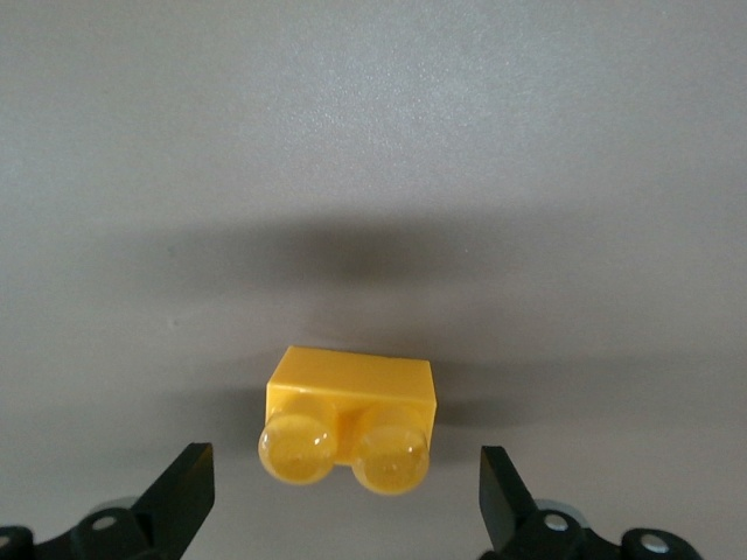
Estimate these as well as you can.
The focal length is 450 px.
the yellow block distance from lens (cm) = 16.5
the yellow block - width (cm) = 6.0
